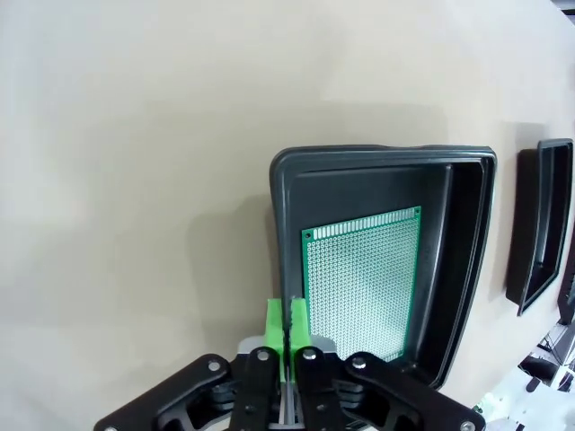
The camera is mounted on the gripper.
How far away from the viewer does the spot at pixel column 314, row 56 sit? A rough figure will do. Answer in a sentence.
The photo places the spot at pixel column 314, row 56 at a depth of 155 mm.
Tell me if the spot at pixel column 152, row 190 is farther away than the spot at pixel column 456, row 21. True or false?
False
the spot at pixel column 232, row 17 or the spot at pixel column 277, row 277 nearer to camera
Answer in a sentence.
For the spot at pixel column 232, row 17 versus the spot at pixel column 277, row 277, closer to the camera is the spot at pixel column 232, row 17.
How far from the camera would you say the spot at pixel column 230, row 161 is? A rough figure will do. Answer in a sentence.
The spot at pixel column 230, row 161 appears at a camera distance of 151 mm.
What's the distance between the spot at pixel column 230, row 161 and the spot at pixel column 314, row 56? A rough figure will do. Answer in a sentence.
The distance from the spot at pixel column 230, row 161 to the spot at pixel column 314, row 56 is 72 mm.
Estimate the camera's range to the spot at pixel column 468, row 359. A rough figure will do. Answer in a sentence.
The z-distance from the camera to the spot at pixel column 468, row 359 is 308 mm.
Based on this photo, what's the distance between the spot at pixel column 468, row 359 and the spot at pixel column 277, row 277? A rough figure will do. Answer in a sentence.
The distance of the spot at pixel column 468, row 359 from the spot at pixel column 277, row 277 is about 283 mm.
